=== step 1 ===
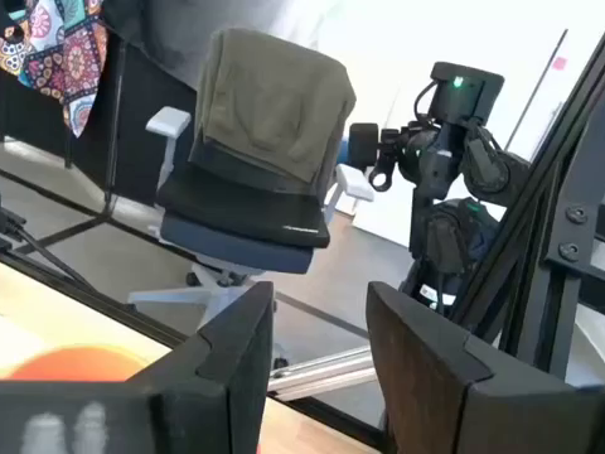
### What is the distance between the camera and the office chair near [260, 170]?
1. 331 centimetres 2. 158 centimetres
2

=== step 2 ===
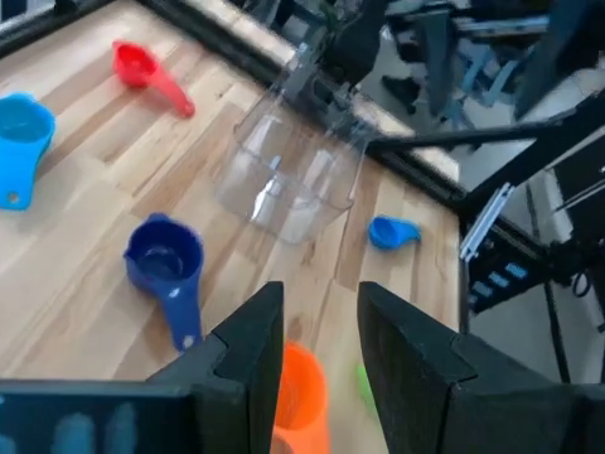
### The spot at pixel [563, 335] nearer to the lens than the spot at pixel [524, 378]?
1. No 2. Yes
1

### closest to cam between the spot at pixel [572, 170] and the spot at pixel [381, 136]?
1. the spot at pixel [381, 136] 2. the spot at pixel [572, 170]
1

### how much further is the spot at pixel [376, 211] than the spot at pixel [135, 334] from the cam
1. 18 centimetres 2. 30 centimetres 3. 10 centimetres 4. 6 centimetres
2

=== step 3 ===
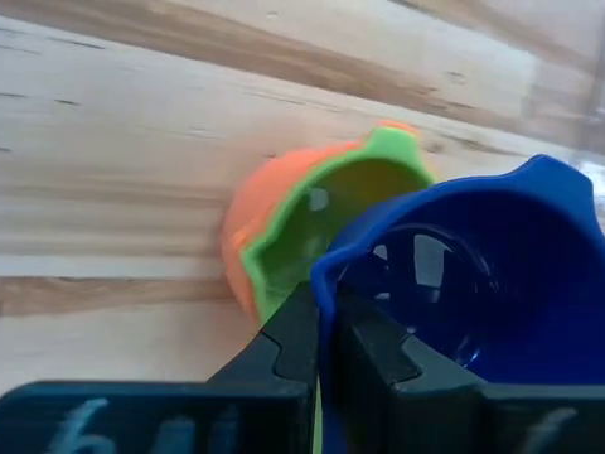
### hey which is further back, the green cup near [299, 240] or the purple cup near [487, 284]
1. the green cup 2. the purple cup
1

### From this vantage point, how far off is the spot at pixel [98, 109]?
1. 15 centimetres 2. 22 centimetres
1

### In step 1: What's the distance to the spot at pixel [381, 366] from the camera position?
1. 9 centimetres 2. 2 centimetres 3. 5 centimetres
1

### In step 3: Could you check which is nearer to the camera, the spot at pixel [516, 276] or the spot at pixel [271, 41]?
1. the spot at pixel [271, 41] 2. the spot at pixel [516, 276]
2

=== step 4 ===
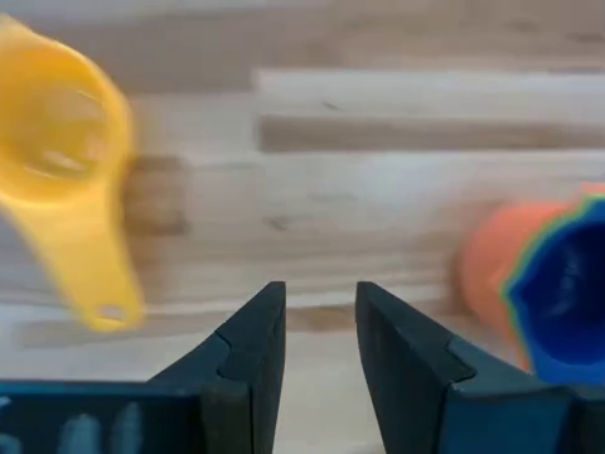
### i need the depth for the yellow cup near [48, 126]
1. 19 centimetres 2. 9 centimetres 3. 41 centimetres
1

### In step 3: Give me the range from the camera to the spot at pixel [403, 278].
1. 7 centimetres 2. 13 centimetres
2

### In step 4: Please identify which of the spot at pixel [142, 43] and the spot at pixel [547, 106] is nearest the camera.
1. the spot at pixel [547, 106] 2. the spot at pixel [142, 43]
2

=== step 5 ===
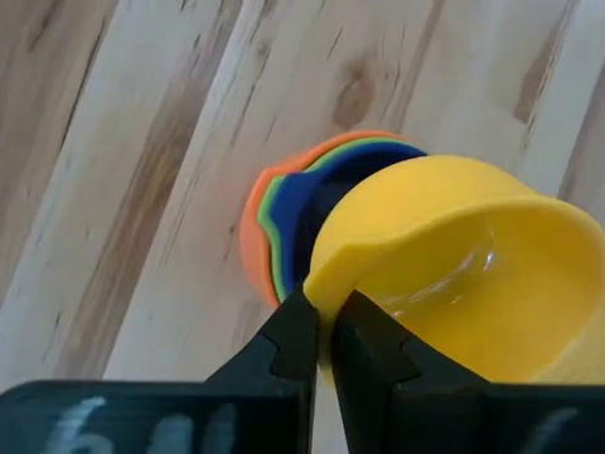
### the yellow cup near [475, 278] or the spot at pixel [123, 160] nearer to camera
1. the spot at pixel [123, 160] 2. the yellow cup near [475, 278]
2

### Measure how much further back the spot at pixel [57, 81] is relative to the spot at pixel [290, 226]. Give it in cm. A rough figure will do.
2 centimetres

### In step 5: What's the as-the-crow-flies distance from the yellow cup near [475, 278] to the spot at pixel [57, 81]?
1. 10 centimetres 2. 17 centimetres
2

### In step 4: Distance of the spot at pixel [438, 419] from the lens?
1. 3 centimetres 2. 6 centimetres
2

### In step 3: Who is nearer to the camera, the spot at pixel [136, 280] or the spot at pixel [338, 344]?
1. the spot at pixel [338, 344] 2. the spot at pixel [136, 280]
1

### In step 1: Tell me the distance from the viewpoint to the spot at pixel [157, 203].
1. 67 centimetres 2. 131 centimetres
2

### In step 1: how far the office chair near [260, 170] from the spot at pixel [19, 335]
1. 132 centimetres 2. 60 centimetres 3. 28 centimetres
1

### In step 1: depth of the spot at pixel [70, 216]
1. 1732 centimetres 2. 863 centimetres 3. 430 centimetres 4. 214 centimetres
4

